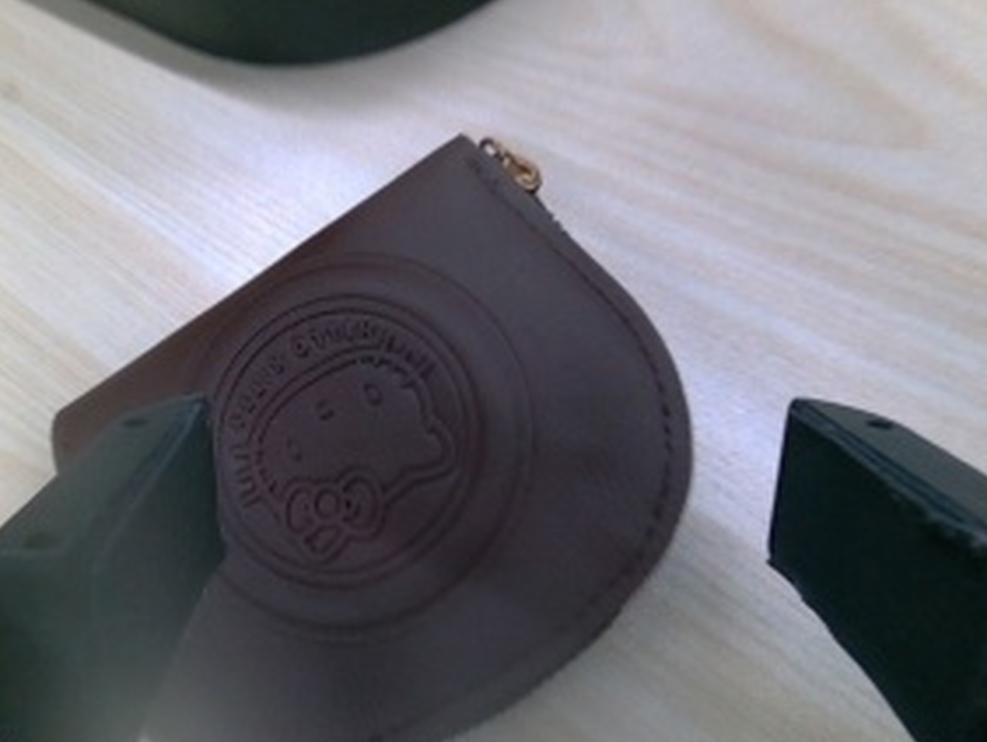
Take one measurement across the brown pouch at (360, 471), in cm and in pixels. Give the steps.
Actual size ≈ 8.5 cm
Edges: (235, 291), (516, 696)
Size in the image = √((516 − 235)² + (696 − 291)²) = 493 px
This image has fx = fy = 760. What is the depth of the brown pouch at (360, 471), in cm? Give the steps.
Distance from the camera = focal length × actual size / size in the image = 760 × 8.5 / 493 = 13.1 cm
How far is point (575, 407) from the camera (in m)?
0.119
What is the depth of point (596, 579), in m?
0.113
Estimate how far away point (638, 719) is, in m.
0.134
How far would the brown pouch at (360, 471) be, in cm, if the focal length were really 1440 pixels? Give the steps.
Distance from the camera = focal length × actual size / size in the image = 1440 × 8.5 / 493 = 24.8 cm
